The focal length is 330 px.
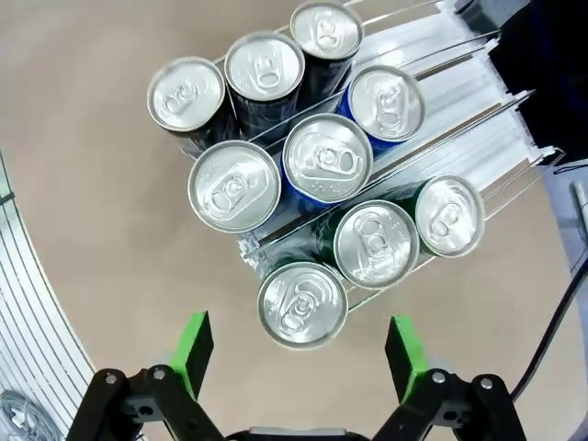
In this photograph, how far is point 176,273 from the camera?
31.7 centimetres

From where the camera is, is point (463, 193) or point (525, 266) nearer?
point (463, 193)

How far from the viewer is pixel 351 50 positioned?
7.89 inches

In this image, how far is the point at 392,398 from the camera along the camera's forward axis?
1.090 feet

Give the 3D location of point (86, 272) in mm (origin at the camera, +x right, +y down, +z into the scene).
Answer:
(-224, 46, 310)

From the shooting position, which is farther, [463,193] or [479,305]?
[479,305]

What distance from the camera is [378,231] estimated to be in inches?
7.31

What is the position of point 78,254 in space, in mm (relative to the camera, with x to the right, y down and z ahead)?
(-234, 26, 309)

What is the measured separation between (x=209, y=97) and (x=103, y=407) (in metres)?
0.178

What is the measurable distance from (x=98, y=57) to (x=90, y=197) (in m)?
0.170

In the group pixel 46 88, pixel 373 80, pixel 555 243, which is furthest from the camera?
pixel 555 243

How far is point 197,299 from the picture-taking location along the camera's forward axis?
1.045ft

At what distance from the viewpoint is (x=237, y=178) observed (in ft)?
0.582

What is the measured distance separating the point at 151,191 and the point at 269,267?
5.63 inches

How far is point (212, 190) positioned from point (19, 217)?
0.489 m

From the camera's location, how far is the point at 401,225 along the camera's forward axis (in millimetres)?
188

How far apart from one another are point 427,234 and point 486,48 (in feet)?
1.012

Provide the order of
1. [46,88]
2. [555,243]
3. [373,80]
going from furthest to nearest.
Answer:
[555,243], [46,88], [373,80]

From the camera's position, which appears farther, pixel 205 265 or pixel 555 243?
pixel 555 243

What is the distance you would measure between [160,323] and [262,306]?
18.8cm

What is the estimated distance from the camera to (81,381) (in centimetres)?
43.7

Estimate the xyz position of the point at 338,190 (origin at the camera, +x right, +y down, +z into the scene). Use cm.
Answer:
(2.6, -2.2, 18.4)

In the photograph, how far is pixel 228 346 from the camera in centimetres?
32.1
